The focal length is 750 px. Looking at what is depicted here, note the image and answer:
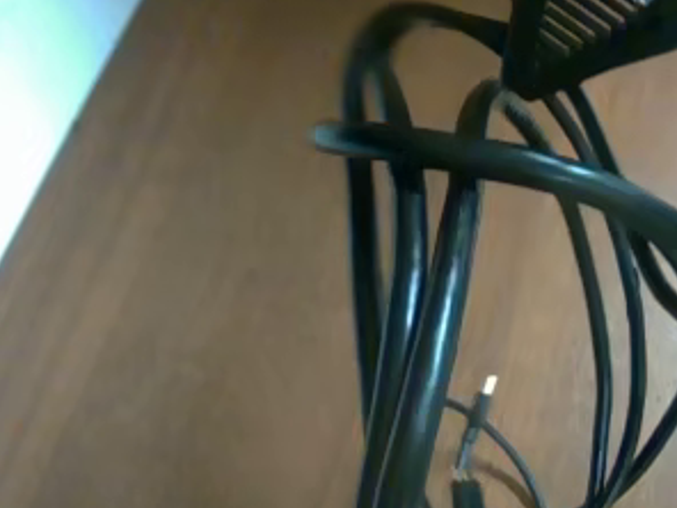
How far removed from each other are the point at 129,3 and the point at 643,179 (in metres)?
0.586

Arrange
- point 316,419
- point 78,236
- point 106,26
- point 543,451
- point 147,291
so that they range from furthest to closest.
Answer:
1. point 106,26
2. point 78,236
3. point 147,291
4. point 316,419
5. point 543,451

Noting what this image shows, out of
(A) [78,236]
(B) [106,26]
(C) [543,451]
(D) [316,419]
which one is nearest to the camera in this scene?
(C) [543,451]

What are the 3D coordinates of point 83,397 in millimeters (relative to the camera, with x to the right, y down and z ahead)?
(-207, 118, 616)

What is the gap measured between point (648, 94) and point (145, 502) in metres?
0.520

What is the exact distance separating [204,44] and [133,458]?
43.8 cm

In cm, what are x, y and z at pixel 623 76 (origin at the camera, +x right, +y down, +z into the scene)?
(24.6, -15.2, 63.5)

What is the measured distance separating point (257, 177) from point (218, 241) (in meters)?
0.071

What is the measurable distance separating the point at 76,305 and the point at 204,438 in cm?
18.8

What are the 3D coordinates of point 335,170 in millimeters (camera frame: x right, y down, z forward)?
(-1, -72, 666)

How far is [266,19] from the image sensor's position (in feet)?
2.603

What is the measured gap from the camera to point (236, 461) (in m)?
0.548

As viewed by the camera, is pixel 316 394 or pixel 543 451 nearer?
pixel 543 451

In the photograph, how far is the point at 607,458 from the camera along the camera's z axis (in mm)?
473

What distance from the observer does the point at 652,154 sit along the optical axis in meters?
0.587

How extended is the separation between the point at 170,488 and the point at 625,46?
0.459 meters

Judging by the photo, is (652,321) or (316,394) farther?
(316,394)

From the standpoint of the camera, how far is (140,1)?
0.867m

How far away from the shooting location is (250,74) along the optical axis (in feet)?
2.485

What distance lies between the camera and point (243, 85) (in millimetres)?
752

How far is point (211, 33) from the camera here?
31.73 inches

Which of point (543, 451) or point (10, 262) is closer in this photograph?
point (543, 451)

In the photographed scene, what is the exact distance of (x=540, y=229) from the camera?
580mm
